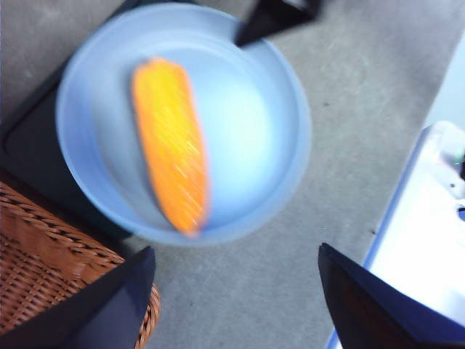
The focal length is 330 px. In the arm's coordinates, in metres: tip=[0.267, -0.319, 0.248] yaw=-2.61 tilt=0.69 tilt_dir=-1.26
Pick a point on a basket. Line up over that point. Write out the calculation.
Basket: at (36, 269)
Spot straight below the gripper: (200, 270)
Gap right in the image ≈ -0.146 m
Gap up in the image ≈ 0.001 m
Image right, in the arm's axes = (cos(yaw), sin(yaw)) = (cos(-2.61), sin(-2.61)) = (-0.862, -0.507)
Image up, in the arm's axes = (-sin(yaw), cos(yaw)) = (0.507, -0.862)
Move = gap right * image right + gap up * image up = -0.146 * (-0.862, -0.507) + 0.001 * (0.507, -0.862) = (0.126, 0.073) m
Goal = tip + move = (0.267, -0.319) + (0.126, 0.073) = (0.393, -0.246) m
Length of the move = sqrt(0.126^2 + 0.073^2) = 0.146 m
Already lined up (within 0.02 m)? 0.146 >= 0.02, so no
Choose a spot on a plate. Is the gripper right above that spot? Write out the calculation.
Plate: at (276, 130)
Spot straight below the gripper: (200, 270)
Gap right in the image ≈ 0.065 m
Gap up in the image ≈ 0.128 m
Image right, in the arm's axes = (cos(yaw), sin(yaw)) = (cos(-2.61), sin(-2.61)) = (-0.862, -0.507)
Image up, in the arm's axes = (-sin(yaw), cos(yaw)) = (0.507, -0.862)
Move = gap right * image right + gap up * image up = 0.065 * (-0.862, -0.507) + 0.128 * (0.507, -0.862) = (0.009, -0.143) m
Goal = tip + move = (0.267, -0.319) + (0.009, -0.143) = (0.276, -0.462) m
Length of the move = sqrt(0.009^2 + (-0.143)^2) = 0.143 m
Lined up (within 0.02 m)? 0.143 >= 0.02, so no
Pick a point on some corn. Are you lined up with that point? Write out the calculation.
Corn: at (170, 153)
Spot straight below the gripper: (200, 270)
Gap right in the image ≈ -0.033 m
Gap up in the image ≈ 0.080 m
Image right, in the arm's axes = (cos(yaw), sin(yaw)) = (cos(-2.61), sin(-2.61)) = (-0.862, -0.507)
Image up, in the arm's axes = (-sin(yaw), cos(yaw)) = (0.507, -0.862)
Move = gap right * image right + gap up * image up = -0.033 * (-0.862, -0.507) + 0.080 * (0.507, -0.862) = (0.069, -0.052) m
Goal = tip + move = (0.267, -0.319) + (0.069, -0.052) = (0.336, -0.371) m
Length of the move = sqrt(0.069^2 + (-0.052)^2) = 0.086 m
Lined up (within 0.02 m)? 0.086 >= 0.02, so no
